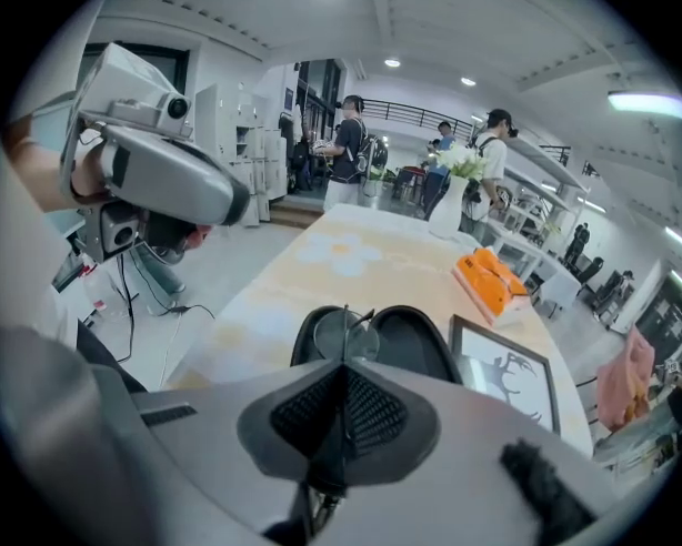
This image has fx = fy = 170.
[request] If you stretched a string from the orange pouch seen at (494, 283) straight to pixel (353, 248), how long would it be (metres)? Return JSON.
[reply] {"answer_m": 0.288}
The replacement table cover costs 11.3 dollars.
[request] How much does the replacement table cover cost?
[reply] The replacement table cover costs 11.3 dollars.
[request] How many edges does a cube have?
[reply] A cube has 12 edges.
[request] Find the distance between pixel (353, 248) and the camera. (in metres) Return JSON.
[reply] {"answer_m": 0.377}
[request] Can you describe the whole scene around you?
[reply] I'm at a table with a pale orange, flower-patterned cover, holding a black tray-like object, a picture frame, an orange packet and a white vase of flowers. Another gripper device is held up on the left, and several people stand or sit in the large white room beyond. There are pale cabinets, a railing and bright ceiling lights in the background.
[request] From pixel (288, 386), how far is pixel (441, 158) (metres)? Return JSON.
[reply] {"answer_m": 0.619}
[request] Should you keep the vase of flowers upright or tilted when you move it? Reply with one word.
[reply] Upright
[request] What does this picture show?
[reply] It shows a wide-angle view over a gripper towards a flower-patterned table with a few household items, in a busy white indoor workspace with people in the background.
